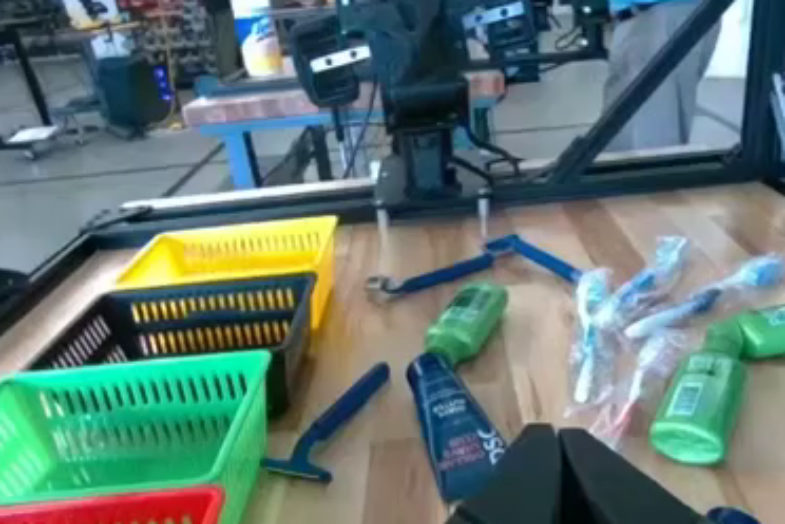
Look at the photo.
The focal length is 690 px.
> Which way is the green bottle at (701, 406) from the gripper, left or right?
right
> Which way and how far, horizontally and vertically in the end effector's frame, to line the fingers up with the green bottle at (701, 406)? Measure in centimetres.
right 10 cm, then down 9 cm
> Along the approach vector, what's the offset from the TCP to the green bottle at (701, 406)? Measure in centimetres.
about 23 cm
